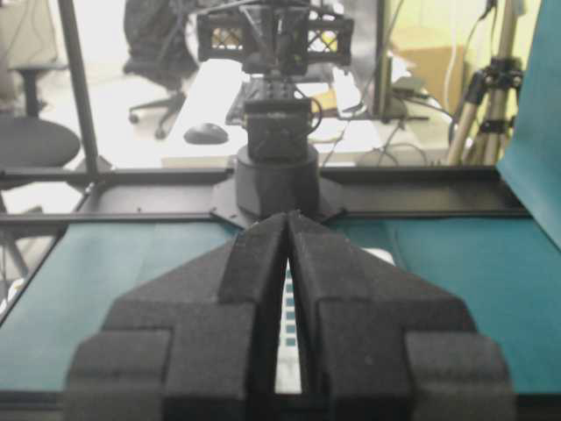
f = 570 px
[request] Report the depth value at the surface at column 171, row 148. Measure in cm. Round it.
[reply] The surface at column 171, row 148 sits about 127 cm away.
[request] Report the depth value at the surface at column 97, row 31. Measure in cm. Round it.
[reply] The surface at column 97, row 31 sits about 410 cm away.
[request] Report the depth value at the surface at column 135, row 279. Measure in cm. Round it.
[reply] The surface at column 135, row 279 sits about 71 cm away.
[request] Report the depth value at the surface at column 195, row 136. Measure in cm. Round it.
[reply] The surface at column 195, row 136 sits about 129 cm away.
